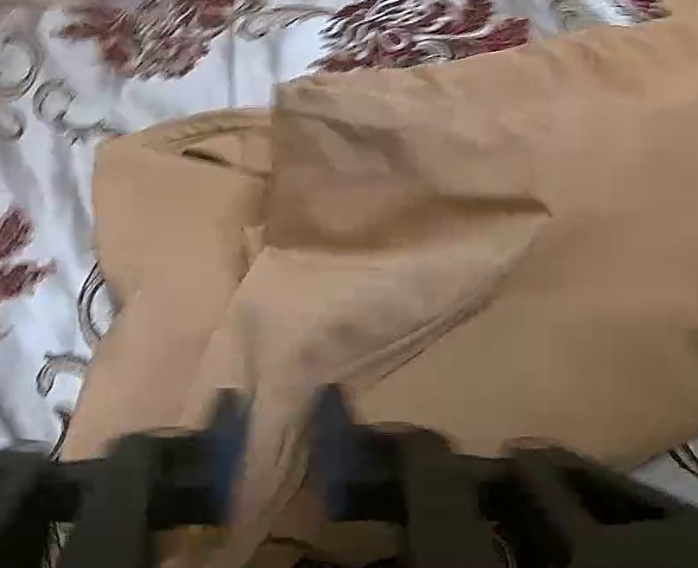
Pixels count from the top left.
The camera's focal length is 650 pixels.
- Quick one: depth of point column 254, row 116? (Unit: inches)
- I'd say 13.6 in.
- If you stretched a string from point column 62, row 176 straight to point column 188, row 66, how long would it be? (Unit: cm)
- It comes to 13.8 cm.
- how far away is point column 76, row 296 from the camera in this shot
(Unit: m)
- 0.303 m from the camera.
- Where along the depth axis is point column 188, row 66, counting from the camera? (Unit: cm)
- Depth: 43.9 cm.
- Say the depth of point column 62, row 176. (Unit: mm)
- It's 357 mm away.
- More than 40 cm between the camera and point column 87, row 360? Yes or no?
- No.
